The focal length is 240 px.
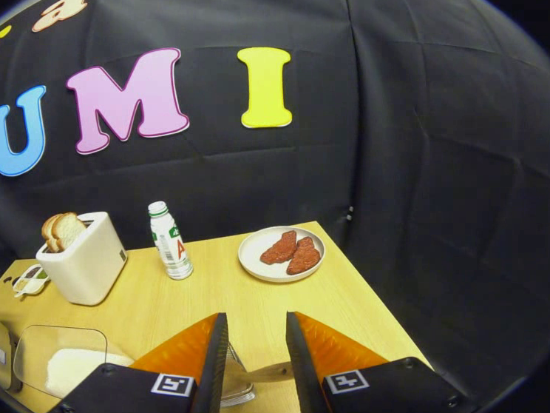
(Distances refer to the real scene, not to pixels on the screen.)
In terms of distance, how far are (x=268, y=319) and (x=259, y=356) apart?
0.301 feet

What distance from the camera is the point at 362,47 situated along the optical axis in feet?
2.24

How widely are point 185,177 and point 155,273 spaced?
358 millimetres

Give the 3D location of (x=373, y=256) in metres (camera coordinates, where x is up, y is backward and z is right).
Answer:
(-0.230, -0.906, 0.413)

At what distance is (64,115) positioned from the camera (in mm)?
477

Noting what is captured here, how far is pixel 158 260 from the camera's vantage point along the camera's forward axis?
59.2 centimetres

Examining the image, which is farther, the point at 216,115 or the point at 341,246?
the point at 341,246

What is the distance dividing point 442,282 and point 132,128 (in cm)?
117.7

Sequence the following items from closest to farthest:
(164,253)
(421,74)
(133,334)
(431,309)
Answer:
(133,334), (164,253), (421,74), (431,309)

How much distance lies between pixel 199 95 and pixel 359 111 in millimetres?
607

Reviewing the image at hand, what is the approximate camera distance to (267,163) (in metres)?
0.81

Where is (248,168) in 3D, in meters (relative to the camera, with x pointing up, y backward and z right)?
(0.146, -0.788, -0.087)

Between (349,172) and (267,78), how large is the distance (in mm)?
526

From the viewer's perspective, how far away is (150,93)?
1.896 feet

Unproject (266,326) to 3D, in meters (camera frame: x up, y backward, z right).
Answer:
(-0.247, -0.384, -0.011)

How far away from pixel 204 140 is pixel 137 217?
37.2 cm

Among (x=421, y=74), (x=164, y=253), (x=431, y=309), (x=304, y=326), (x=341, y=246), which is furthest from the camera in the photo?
(x=341, y=246)

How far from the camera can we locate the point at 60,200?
1.880ft

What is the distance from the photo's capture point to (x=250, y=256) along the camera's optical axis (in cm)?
58.7

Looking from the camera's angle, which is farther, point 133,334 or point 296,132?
point 296,132

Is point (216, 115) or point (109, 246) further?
point (216, 115)

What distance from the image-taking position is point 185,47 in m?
0.55

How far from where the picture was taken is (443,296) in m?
0.63
